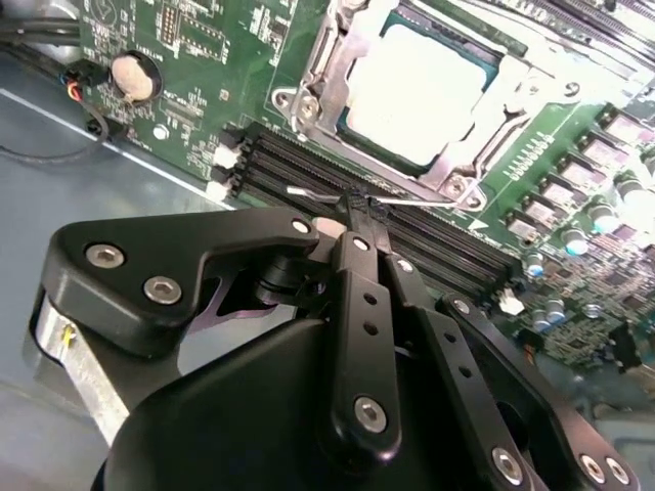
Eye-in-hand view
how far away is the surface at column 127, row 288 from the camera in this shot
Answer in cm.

about 6.8 cm

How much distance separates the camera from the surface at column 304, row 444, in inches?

about 2.4 in

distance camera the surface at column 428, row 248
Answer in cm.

about 19.8 cm

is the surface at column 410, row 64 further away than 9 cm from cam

yes

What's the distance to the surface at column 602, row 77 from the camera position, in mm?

about 135 mm

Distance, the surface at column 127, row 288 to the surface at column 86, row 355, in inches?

about 0.5 in

